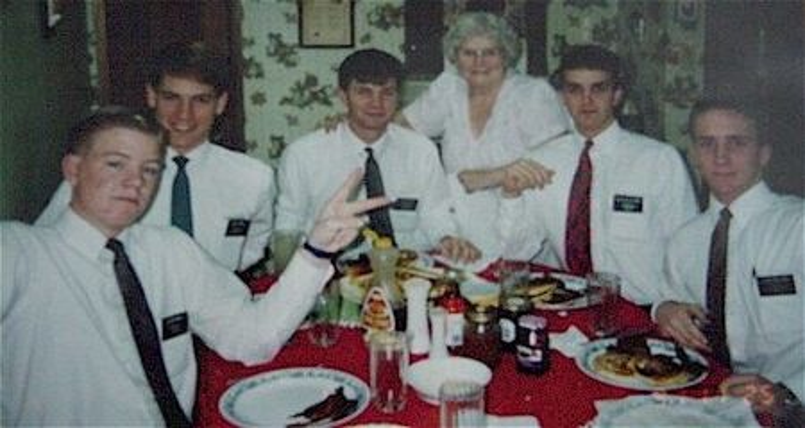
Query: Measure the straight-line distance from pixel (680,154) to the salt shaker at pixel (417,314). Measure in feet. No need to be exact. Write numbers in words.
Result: four feet
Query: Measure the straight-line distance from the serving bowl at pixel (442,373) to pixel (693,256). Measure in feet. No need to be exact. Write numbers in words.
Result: three feet
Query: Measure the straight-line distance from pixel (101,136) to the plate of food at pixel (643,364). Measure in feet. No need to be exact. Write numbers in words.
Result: three feet
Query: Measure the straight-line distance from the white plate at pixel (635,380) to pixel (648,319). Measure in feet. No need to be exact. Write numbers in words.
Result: one foot
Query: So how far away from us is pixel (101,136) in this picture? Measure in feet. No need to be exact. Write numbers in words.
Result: eight feet
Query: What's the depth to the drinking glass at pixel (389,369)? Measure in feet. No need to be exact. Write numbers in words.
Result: eight feet
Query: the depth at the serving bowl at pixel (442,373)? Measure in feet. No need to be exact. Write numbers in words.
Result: eight feet
